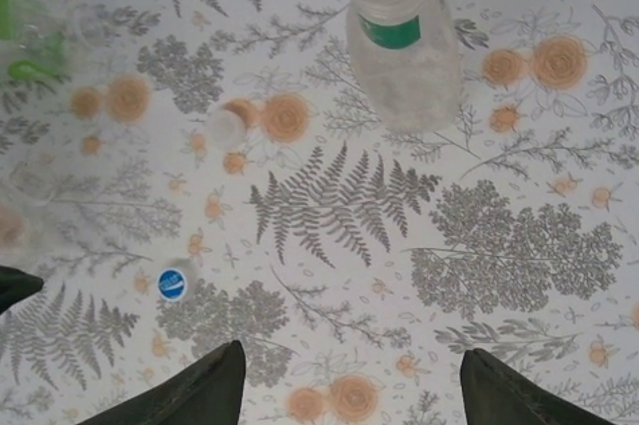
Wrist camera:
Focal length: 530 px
- range to the cap at (224, 128): 17.1 inches.
- the cap at (224, 128) ↔ the green label at (395, 38) distance: 8.6 inches.
- the cap at (224, 128) width estimate: 1.4 inches.
- the green label at (395, 38) depth from viewpoint: 10.1 inches.
